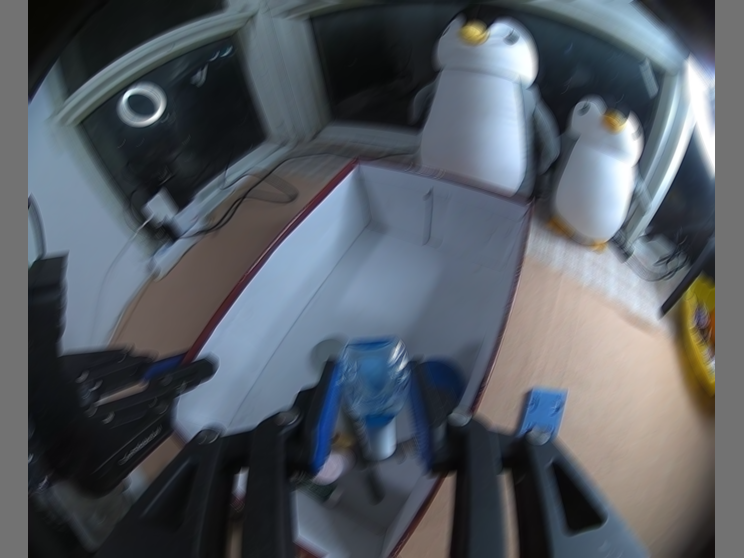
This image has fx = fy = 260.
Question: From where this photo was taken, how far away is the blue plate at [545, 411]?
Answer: around 0.184 meters

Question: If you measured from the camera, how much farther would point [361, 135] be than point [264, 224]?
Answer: around 0.111 meters

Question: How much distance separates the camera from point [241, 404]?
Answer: around 0.232 meters

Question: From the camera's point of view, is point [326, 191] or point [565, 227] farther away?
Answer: point [565, 227]

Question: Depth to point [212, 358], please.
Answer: around 0.182 meters

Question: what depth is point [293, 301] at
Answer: around 0.262 meters

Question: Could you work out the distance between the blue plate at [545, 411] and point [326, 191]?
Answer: around 0.289 meters

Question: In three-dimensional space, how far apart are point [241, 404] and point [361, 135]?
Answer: around 0.535 meters

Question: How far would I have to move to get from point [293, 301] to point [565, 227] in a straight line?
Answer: around 0.375 meters

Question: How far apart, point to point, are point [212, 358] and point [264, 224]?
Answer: around 0.256 meters

